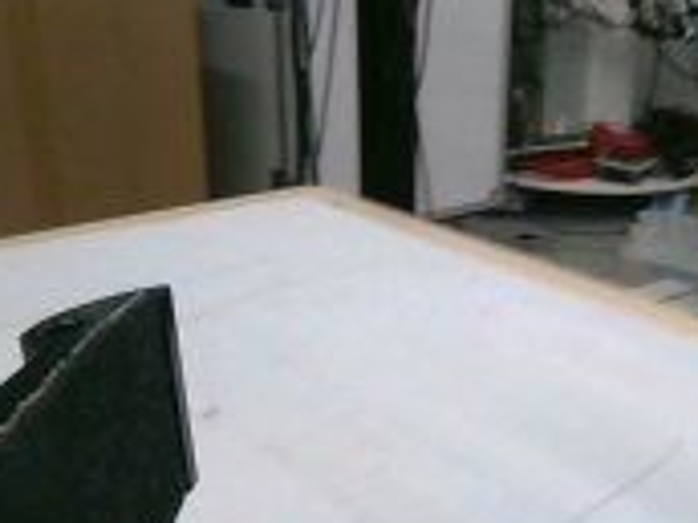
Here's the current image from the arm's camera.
Pick the farther one: pixel (598,192) or pixel (318,419). Pixel (598,192)
Depth to pixel (687,10), please. Answer in m. No need to be exact. 3.0 m
When you look at this photo, can you tell me which of the two, pixel (371,273) or pixel (618,225), is positioned farther away from the camera that took it? Pixel (618,225)
is pixel (687,131) more distant from the lens than pixel (18,229) Yes
Straight-line distance, pixel (371,273) to pixel (687,131) in m? No need to be exact. 3.1 m
If you measured straight from pixel (598,192) to pixel (318,419) with a ruler, what would you get in m? No need to be exact. 2.7 m
